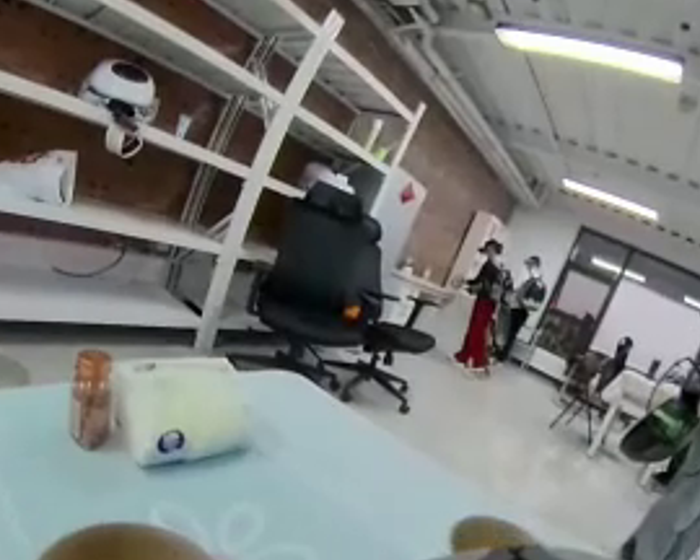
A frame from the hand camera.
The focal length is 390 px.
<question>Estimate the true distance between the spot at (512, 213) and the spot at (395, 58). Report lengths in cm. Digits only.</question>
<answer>297.4</answer>
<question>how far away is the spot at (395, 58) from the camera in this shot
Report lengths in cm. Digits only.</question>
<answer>337.0</answer>
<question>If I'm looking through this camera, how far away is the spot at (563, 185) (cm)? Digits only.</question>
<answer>459.8</answer>
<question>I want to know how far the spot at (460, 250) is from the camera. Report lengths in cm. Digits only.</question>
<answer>530.9</answer>
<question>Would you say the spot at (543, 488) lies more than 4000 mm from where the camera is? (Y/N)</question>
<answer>N</answer>
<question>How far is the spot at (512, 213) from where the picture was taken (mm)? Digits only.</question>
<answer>5396</answer>
